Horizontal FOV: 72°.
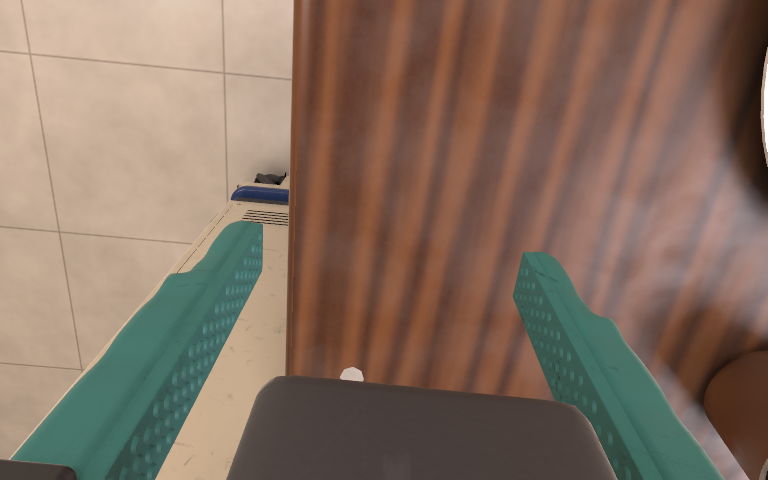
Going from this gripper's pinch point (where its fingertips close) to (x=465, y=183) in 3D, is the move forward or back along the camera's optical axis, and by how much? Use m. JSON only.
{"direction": "forward", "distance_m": 0.097}

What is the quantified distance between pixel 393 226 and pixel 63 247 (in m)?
1.08

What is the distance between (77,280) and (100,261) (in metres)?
0.07

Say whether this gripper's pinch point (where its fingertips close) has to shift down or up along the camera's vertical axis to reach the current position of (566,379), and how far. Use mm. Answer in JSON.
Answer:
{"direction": "down", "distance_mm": 25}

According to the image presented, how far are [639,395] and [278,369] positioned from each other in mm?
408

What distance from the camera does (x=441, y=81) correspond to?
24.6cm

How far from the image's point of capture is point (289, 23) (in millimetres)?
932

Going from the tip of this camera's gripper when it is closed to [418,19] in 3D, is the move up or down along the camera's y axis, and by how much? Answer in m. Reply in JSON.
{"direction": "up", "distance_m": 0.105}

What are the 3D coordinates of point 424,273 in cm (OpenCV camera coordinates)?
(2.2, 1.8, 28.5)

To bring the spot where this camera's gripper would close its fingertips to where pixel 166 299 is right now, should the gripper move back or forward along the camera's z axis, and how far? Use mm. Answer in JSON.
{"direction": "back", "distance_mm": 51}

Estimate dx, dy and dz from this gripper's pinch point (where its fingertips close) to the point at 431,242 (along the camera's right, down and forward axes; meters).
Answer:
(0.023, -0.005, 0.110)

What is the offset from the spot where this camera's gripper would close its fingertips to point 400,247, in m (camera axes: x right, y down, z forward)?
(0.007, -0.003, 0.111)

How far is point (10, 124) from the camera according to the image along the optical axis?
1.01m

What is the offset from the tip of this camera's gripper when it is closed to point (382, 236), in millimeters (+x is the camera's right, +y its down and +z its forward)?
(-3, -8, 109)

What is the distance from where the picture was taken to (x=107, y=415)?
84 millimetres

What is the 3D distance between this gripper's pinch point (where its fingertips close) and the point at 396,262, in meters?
0.12

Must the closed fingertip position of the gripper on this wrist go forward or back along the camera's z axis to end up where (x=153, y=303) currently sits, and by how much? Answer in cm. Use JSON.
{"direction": "back", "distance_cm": 5.3}

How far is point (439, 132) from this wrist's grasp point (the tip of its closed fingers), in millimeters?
107

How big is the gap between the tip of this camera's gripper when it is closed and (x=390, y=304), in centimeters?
12.8

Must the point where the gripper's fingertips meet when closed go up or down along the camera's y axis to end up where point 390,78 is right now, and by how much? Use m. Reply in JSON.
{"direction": "up", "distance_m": 0.082}
